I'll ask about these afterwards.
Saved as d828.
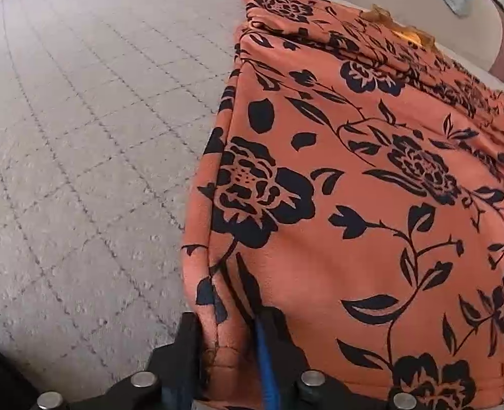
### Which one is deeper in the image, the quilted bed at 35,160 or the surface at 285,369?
I think the quilted bed at 35,160.

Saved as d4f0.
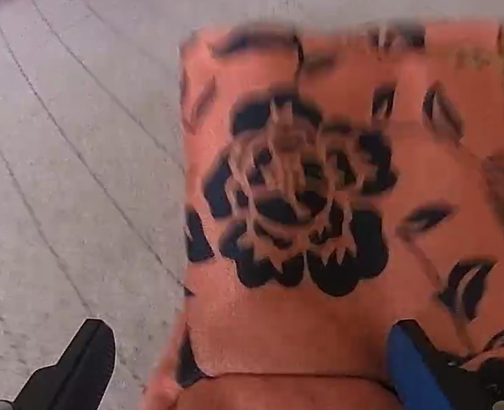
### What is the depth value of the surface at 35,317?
About 0.135 metres from the camera.

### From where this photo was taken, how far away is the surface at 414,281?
Roughly 0.122 metres from the viewpoint.

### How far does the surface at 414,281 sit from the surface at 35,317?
roughly 0.129 metres

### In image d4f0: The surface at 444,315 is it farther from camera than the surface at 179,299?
no

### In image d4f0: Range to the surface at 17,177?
0.174 metres, roughly.

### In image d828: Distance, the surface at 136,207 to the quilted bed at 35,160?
approx 0.081 metres

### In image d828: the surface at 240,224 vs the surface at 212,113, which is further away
Probably the surface at 212,113.

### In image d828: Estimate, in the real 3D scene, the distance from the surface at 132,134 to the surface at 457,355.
About 0.242 metres, straight-line.

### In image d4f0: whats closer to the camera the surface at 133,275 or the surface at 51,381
Going with the surface at 51,381.

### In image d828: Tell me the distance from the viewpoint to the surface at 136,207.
About 0.153 metres.

